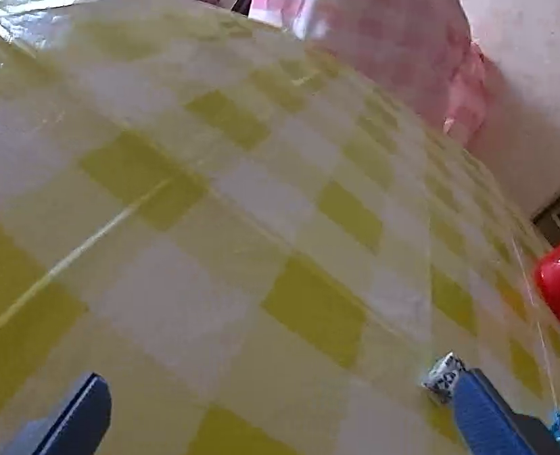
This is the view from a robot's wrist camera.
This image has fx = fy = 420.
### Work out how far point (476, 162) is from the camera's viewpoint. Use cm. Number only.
82.0

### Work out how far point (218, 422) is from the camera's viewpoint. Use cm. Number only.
14.1

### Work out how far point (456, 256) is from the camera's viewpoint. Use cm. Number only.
38.7

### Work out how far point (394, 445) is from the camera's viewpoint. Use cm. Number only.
17.9

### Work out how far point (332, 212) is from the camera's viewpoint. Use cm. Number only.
29.5

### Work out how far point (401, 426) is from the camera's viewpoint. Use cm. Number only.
19.1

